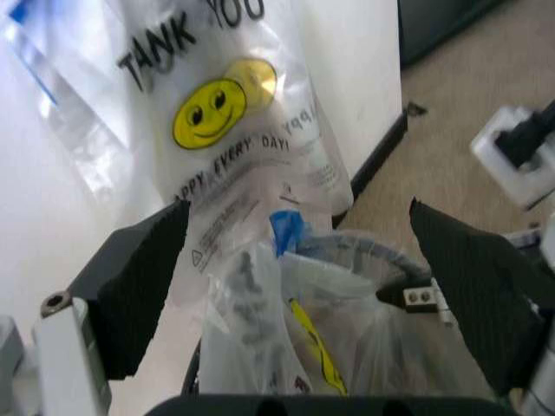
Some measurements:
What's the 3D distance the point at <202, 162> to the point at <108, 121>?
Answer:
~0.143 metres
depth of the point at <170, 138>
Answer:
~0.362 metres
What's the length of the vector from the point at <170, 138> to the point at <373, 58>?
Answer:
~0.486 metres
